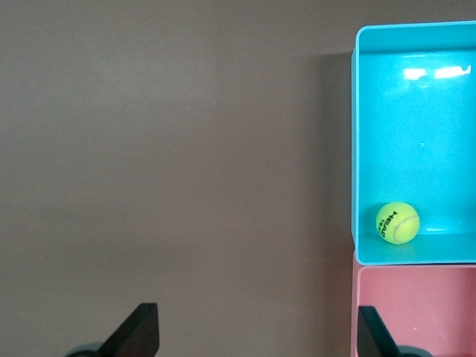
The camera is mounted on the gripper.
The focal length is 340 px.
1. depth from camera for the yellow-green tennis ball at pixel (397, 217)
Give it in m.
0.523 m
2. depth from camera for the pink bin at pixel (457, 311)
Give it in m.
0.598 m
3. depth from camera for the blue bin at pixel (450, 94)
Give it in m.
0.532 m
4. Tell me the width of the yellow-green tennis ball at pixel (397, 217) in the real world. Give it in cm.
6.4 cm
